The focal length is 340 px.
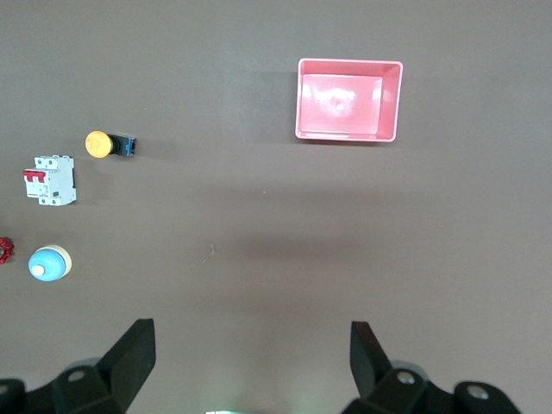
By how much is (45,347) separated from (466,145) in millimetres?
867

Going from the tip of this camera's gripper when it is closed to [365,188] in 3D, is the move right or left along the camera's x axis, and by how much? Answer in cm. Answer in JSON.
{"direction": "right", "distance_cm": 15.9}

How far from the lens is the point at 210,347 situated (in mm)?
644

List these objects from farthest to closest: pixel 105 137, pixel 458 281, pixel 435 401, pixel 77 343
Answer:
pixel 77 343 → pixel 458 281 → pixel 105 137 → pixel 435 401

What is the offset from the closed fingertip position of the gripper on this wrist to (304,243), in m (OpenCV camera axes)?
(0.056, 0.003, 0.429)

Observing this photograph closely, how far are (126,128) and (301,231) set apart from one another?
13.54 inches

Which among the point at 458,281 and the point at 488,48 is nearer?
the point at 488,48

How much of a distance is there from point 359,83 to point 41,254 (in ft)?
2.006

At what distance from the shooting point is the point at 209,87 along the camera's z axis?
53.7 cm

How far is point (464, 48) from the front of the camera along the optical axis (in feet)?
1.688

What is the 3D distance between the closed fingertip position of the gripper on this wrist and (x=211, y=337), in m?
0.525

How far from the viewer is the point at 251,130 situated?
551mm

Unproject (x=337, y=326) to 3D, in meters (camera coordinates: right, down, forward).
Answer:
(0.112, 0.223, 0.627)

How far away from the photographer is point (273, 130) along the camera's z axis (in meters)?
0.550

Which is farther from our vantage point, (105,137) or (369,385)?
(105,137)

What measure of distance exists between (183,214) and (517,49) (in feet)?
1.971

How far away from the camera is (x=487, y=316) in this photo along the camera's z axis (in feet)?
2.017

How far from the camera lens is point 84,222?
594mm

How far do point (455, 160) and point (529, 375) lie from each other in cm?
45.4

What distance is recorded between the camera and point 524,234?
579mm

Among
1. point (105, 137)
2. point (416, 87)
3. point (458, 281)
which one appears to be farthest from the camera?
point (458, 281)

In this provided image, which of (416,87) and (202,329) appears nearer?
(416,87)

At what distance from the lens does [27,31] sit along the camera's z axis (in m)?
0.525

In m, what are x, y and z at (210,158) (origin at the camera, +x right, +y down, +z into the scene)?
(-0.114, -0.084, 0.563)

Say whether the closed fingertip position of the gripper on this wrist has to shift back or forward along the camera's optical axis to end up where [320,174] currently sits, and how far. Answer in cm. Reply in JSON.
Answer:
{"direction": "forward", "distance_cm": 40.1}

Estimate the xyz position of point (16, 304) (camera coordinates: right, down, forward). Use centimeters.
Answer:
(-50.2, 18.6, 63.5)

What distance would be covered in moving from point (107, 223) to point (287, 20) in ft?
1.505
